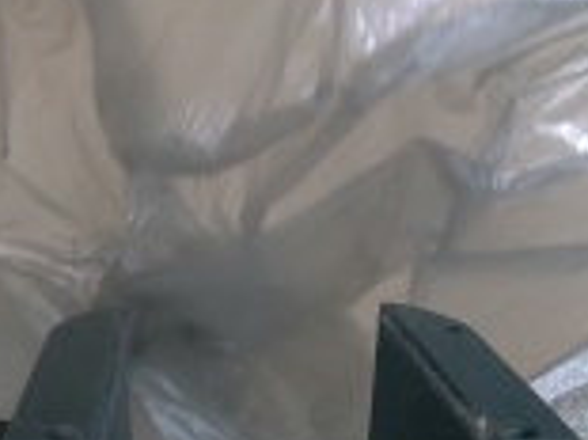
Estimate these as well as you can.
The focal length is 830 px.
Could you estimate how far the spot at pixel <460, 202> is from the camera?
around 159 mm
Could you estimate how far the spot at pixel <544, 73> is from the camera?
around 144 mm
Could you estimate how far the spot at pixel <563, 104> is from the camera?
around 139 mm
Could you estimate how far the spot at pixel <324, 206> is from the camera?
around 191 mm
